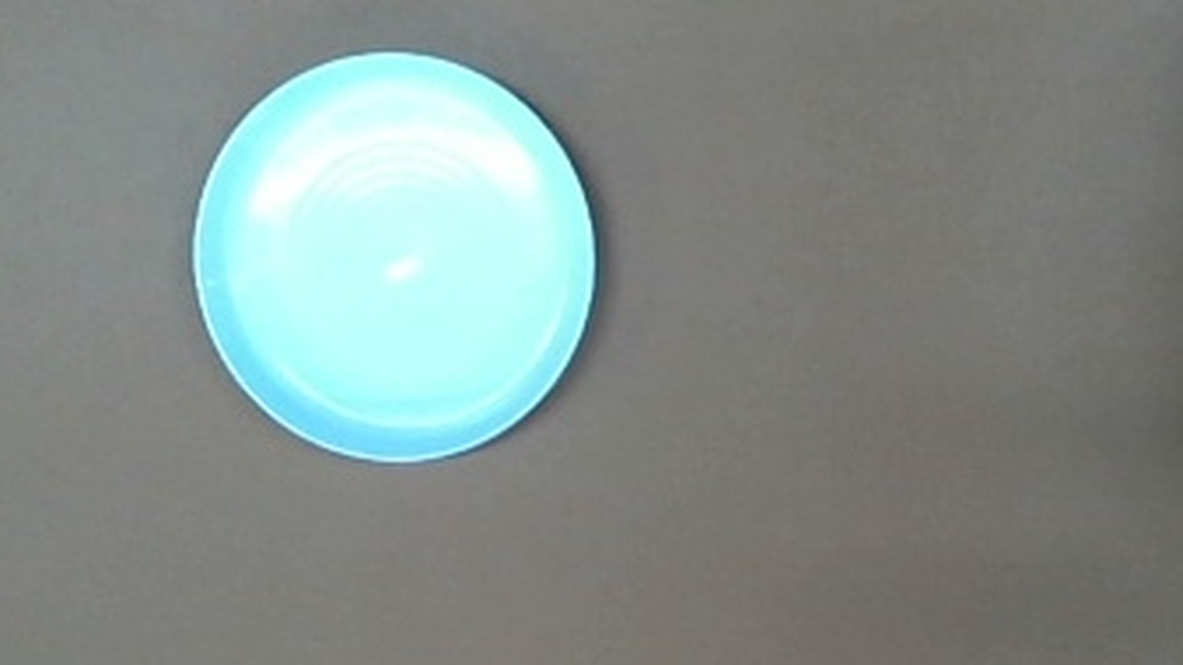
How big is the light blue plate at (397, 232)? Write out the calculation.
Real size ≈ 18.5 cm
Edges: (393, 54), (393, 460)
Apparent size = 460 − 54 = 406 px
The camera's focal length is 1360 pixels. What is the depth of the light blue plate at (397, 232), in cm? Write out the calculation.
Depth = focal length × real size ÷ apparent size = 1360 × 18.5 ÷ 406 = 62.0 cm
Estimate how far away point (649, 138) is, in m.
0.62
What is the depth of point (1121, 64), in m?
0.61
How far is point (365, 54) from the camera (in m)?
0.62
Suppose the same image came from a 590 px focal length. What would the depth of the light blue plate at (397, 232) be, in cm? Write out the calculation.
Depth = focal length × real size ÷ apparent size = 590 × 18.5 ÷ 406 = 26.9 cm
